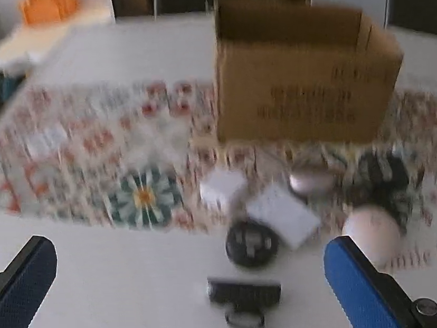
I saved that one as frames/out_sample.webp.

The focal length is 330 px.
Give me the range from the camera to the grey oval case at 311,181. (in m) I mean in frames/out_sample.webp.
0.362
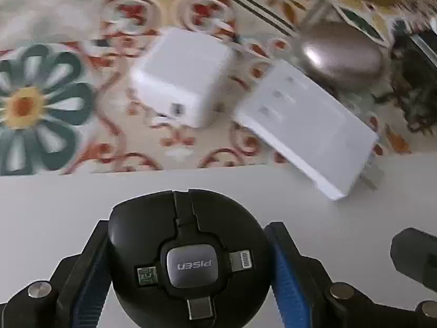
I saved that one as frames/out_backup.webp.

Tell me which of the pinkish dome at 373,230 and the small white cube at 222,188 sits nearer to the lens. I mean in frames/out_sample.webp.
pinkish dome
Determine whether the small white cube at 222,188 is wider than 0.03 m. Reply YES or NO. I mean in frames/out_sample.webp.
YES.
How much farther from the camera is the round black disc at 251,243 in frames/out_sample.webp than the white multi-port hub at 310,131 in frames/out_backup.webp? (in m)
0.146
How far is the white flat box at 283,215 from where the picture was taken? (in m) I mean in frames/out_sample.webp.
0.342
